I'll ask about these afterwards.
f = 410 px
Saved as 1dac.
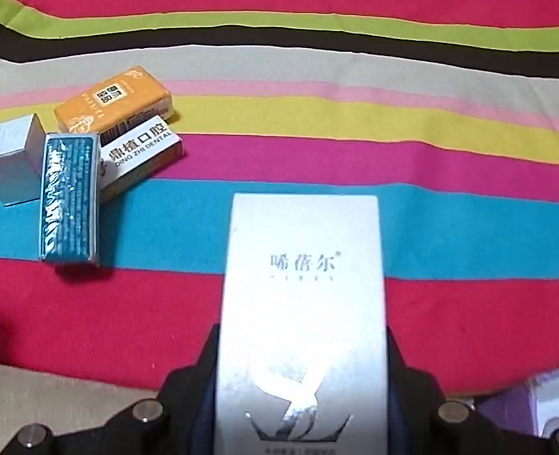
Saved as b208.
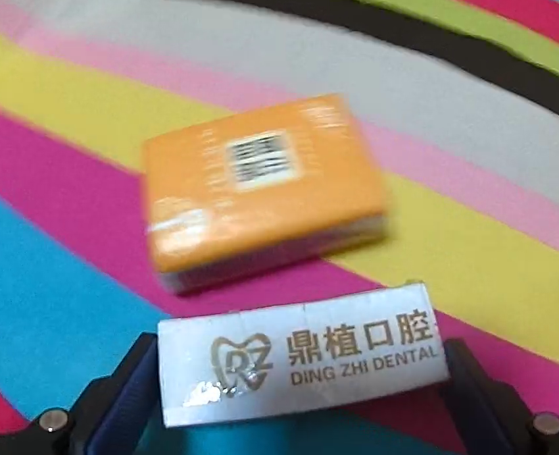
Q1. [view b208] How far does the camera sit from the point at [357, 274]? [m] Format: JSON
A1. {"value_m": 0.131}

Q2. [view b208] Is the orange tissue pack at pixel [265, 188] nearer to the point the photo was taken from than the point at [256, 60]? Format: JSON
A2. {"value": true}

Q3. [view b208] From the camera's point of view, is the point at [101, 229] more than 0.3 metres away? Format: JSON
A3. {"value": false}

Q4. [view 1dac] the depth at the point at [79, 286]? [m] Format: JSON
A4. {"value_m": 0.198}

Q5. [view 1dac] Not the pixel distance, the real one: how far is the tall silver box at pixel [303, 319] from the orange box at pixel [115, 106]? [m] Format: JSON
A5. {"value_m": 0.210}

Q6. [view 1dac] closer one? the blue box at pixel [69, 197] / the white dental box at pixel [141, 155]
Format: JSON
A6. {"value": "blue box"}

